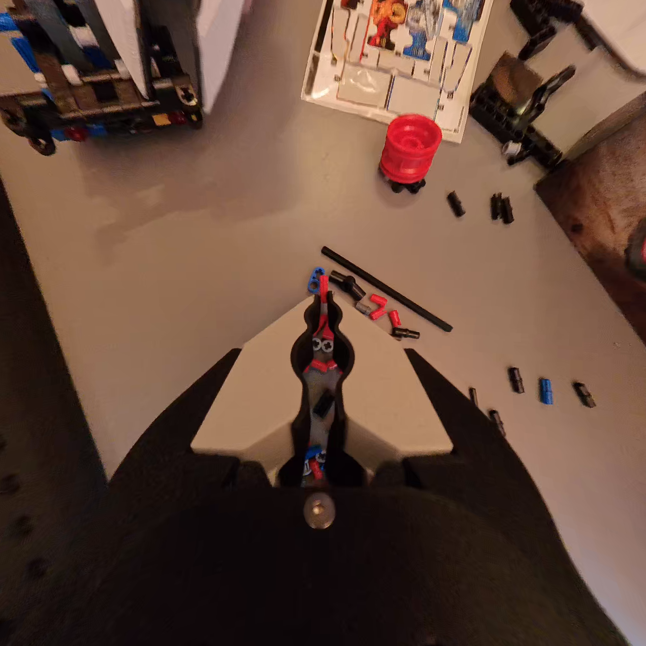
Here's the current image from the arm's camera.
What distance separates the surface at (x=385, y=188) from the camera?
a. 14.2 in
b. 29.5 in
c. 6.9 in
d. 3.3 in
c
What distance separates the surface at (x=268, y=218) from the camera?
a. 17.0 in
b. 10.6 in
c. 6.6 in
c
What distance separates the surface at (x=644, y=644) from the camera?
a. 3.3 in
b. 6.8 in
b
What distance separates the surface at (x=597, y=8) from the camera?
a. 4.0 in
b. 2.2 in
c. 7.2 in
c
What distance separates the surface at (x=180, y=332) from the camera?
a. 6.4 in
b. 2.9 in
a
